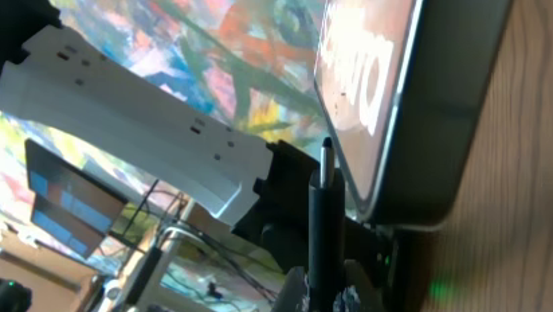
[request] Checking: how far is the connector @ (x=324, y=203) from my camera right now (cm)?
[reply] 8.9 centimetres
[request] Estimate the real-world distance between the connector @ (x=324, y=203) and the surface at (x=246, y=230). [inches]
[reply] 10.6 inches
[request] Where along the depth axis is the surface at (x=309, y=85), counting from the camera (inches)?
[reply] 44.0 inches
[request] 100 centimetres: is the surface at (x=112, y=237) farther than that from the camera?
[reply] yes
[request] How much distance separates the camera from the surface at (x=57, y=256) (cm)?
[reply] 363.1 centimetres
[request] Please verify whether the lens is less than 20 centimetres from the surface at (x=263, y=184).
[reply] no
